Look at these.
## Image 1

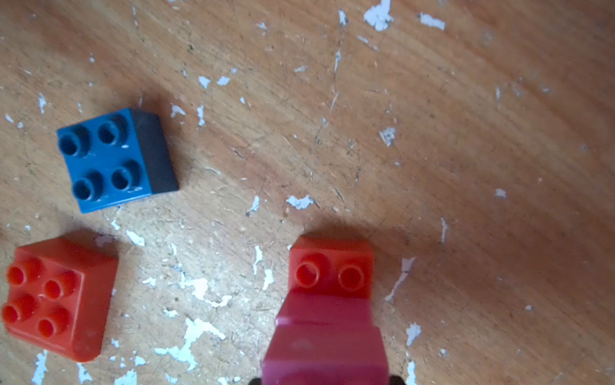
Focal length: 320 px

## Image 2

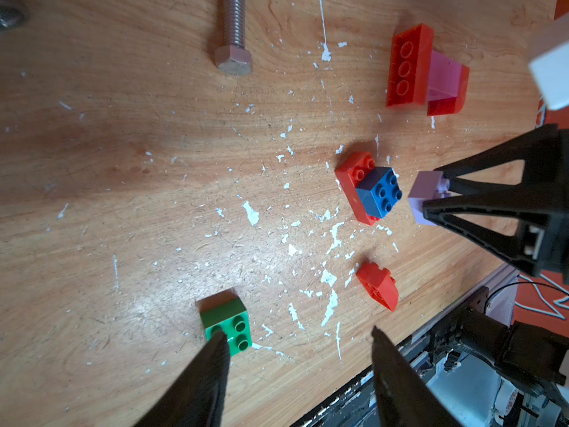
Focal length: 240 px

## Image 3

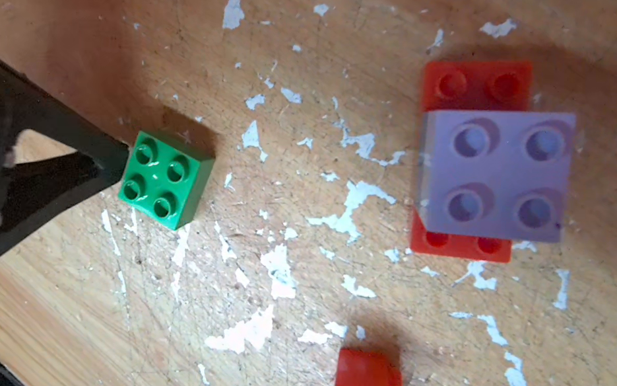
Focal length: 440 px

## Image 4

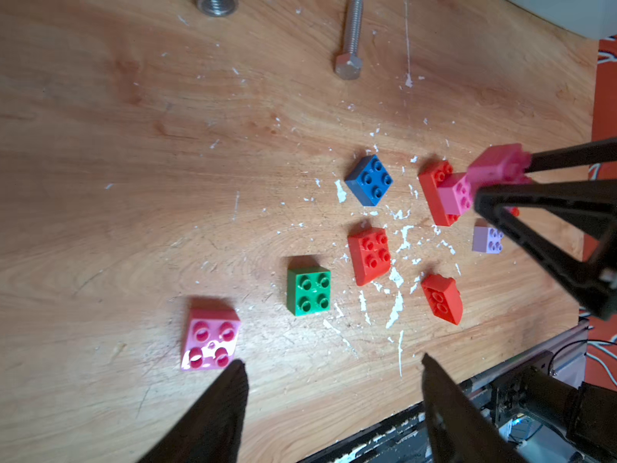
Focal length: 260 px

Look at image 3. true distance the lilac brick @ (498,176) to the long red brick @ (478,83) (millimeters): 47
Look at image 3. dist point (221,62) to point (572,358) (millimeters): 175
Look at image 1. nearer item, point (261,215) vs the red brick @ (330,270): red brick @ (330,270)
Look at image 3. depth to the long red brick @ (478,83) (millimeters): 164
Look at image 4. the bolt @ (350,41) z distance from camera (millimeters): 215
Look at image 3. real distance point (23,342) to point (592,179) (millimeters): 279
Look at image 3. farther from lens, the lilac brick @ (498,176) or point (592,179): point (592,179)
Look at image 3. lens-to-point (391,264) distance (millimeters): 196
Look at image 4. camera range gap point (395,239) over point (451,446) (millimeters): 198
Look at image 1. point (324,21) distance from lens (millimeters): 132
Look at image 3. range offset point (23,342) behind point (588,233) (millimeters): 43
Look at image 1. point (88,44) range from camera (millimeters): 146
